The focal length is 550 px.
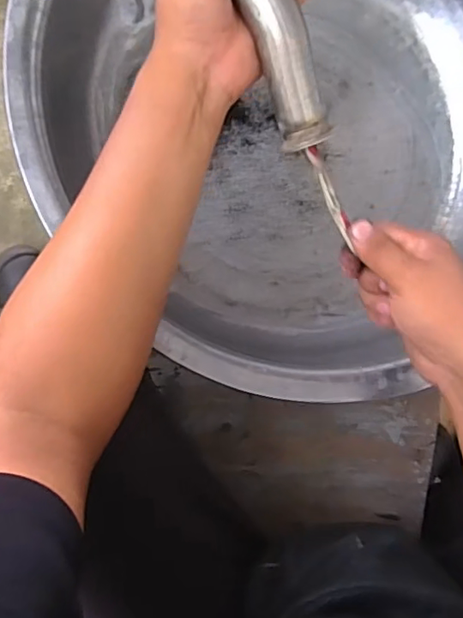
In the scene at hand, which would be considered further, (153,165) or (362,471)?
(362,471)

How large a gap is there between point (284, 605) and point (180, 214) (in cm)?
31.7

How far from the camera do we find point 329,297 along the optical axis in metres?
0.605

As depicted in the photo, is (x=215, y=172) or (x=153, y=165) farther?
(x=215, y=172)

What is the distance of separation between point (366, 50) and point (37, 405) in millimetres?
527

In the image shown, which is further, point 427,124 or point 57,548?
point 427,124

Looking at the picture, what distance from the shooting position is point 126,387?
13.34 inches

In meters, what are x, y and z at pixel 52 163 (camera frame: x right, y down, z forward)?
(-0.142, -0.112, 0.436)

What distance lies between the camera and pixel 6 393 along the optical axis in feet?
0.949

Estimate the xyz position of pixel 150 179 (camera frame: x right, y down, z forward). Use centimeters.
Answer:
(-5.0, -7.5, 33.6)

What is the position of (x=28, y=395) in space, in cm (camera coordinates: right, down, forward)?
(-11.3, 4.9, 29.3)

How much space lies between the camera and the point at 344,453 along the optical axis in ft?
1.997

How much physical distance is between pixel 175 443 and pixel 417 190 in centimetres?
38.6

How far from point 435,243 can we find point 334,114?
0.279m

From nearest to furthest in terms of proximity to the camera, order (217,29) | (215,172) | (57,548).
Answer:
(57,548), (217,29), (215,172)

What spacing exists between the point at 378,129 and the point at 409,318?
0.325m

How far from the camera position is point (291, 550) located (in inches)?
17.95

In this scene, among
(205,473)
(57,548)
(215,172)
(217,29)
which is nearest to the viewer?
(57,548)

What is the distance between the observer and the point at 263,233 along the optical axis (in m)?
0.604

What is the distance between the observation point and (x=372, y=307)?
0.429 metres

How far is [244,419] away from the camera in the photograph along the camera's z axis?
59.5 centimetres

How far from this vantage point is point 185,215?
1.163ft

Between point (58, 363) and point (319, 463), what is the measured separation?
0.383m
